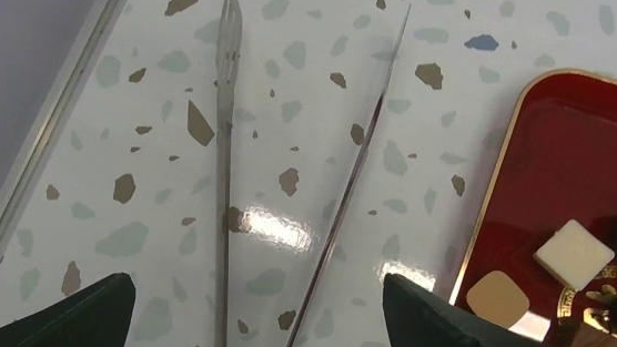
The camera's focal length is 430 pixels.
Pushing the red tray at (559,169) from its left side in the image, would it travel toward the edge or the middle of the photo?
the edge

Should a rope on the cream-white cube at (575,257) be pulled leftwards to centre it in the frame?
yes

